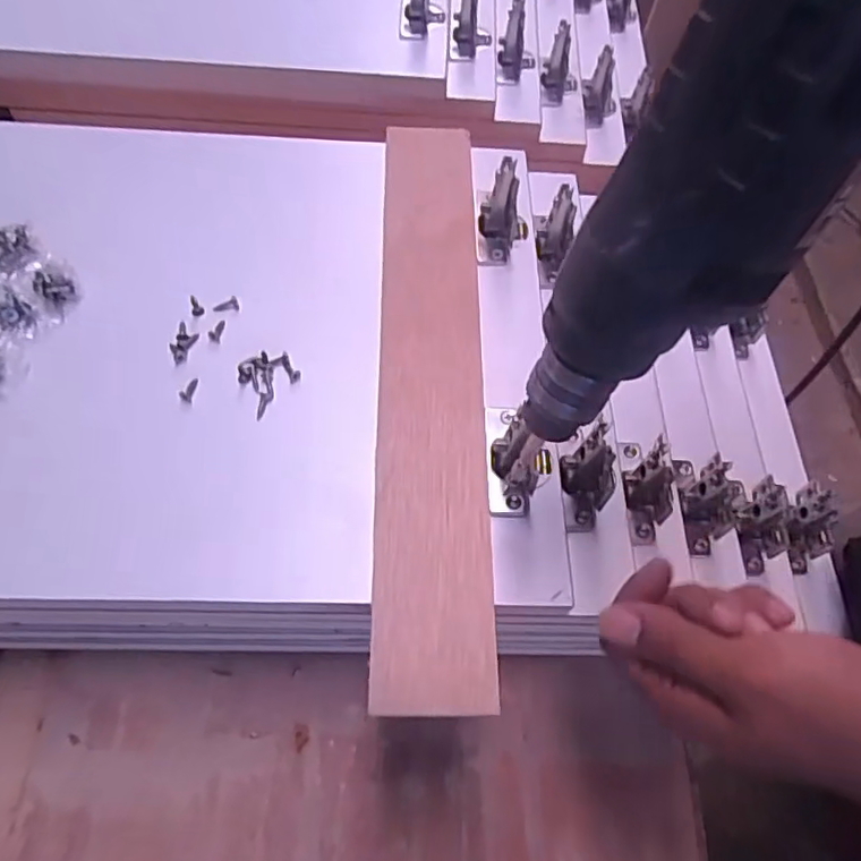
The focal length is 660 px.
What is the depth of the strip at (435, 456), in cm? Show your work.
Edge pixels: (435, 130), (431, 715)
Physical size ≈ 34.2 cm
Apparent size = √((435 − 431)² + (715 − 130)²) = 585 px
Depth = focal length × physical size ÷ apparent size = 660 × 34.2 ÷ 585 = 38.6 cm
